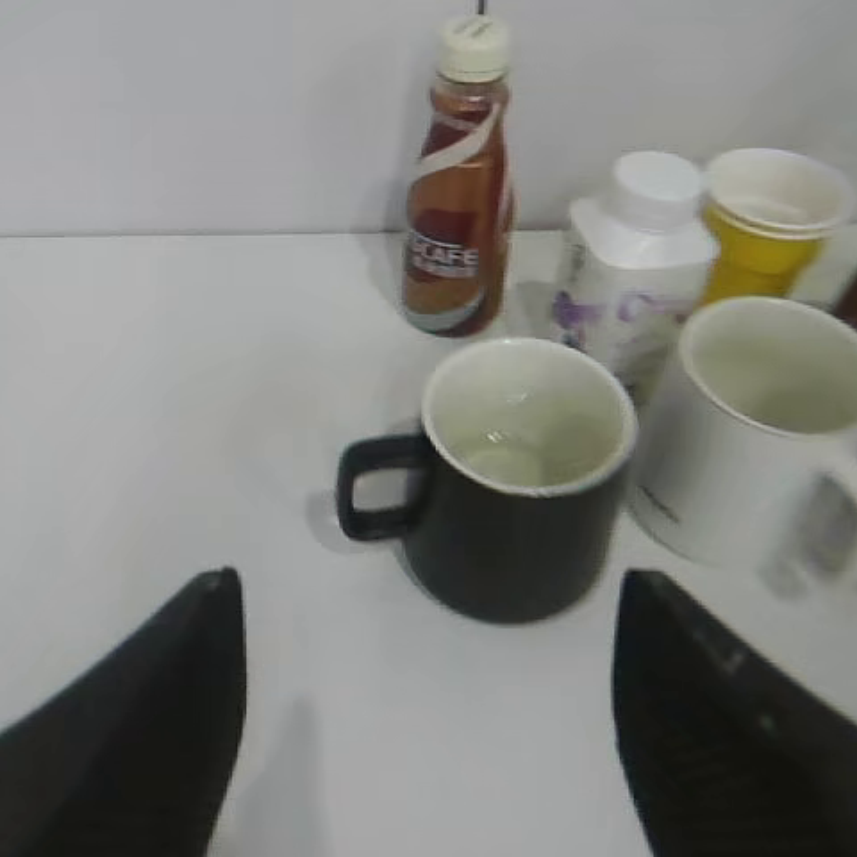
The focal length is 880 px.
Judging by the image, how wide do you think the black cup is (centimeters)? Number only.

9.0

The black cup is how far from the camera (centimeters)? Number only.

39.6

